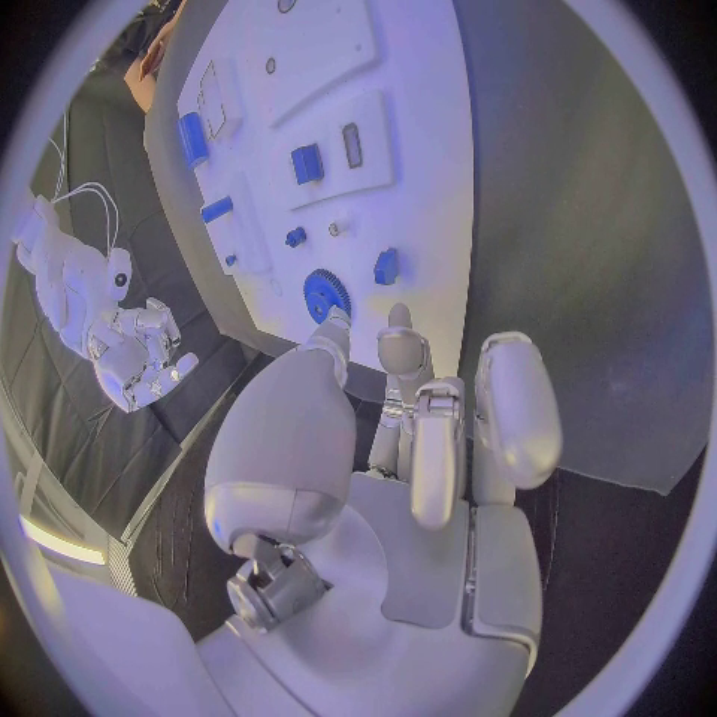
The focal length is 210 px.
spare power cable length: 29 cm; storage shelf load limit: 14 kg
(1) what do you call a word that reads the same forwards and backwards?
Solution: a palindrome
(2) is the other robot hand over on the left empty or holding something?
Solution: it's empty
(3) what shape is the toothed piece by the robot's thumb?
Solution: it's round, like a disc with little teeth around the edge.
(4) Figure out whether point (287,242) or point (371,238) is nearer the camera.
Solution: point (371,238)
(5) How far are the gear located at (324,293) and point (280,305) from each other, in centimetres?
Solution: 12
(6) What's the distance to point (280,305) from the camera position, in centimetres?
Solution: 29
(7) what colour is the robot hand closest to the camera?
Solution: it's a pale whitish grey.
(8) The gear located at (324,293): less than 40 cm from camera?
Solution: yes
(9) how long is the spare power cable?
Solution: 29 cm
